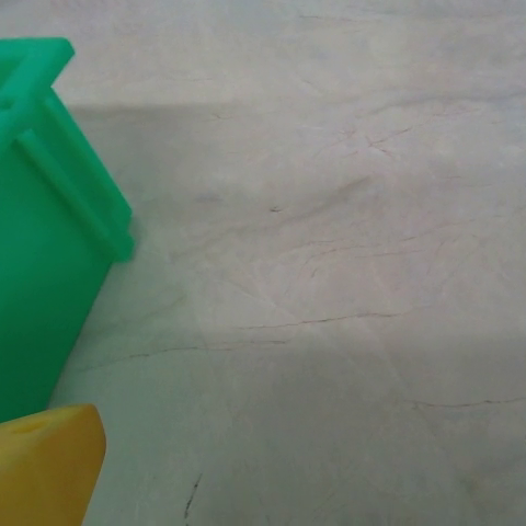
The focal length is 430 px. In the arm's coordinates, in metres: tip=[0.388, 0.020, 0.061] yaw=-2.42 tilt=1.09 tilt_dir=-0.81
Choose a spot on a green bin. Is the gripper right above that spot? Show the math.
Green bin: pixel (19, 263)
Spot straight below the gripper: (327, 471)
Offset right in the image ≈ -0.089 m
Offset up in the image ≈ 0.050 m
Image right, in the arm's axes = (cos(yaw), sin(yaw)) = (cos(-2.42), sin(-2.42)) = (-0.751, -0.661)
Image up, in the arm's axes = (-sin(yaw), cos(yaw)) = (0.661, -0.751)
Move = offset right × image right + offset up × image up = -0.089 × (-0.751, -0.661) + 0.050 × (0.661, -0.751) = (0.100, 0.021) m
New position = tip + move = (0.388, 0.020) + (0.100, 0.021) = (0.488, 0.041) m
Distance to move = √(0.100² + 0.021²) = 0.102 m
Lined up (within 0.02 m)? 0.102 ≥ 0.02, so no
